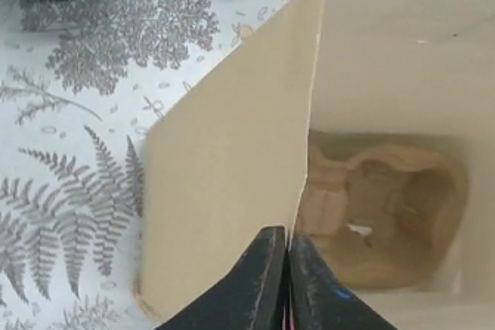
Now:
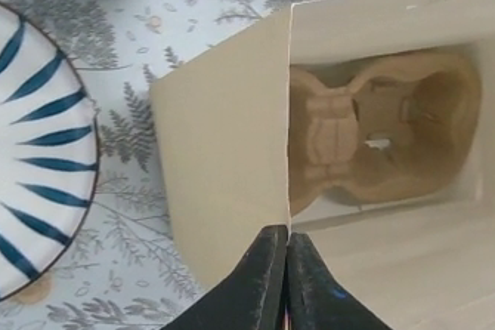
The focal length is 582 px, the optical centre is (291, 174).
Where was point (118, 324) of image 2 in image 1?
out of view
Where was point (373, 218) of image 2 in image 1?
hidden
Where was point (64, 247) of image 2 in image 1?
out of view
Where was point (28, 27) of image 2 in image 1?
out of view
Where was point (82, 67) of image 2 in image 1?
out of view
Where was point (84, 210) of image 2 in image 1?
out of view
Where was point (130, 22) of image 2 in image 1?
out of view
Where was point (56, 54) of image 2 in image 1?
out of view
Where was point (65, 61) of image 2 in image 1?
out of view
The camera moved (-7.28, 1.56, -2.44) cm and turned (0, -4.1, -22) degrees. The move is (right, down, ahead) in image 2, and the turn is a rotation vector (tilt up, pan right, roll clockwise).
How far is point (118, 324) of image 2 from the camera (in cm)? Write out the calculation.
Same point in image 1: out of view, so can't triangulate
Estimated depth ≈ 39.7 cm
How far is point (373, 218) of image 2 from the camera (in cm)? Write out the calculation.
Same point in image 1: hidden, so can't triangulate
Estimated depth ≈ 41.7 cm
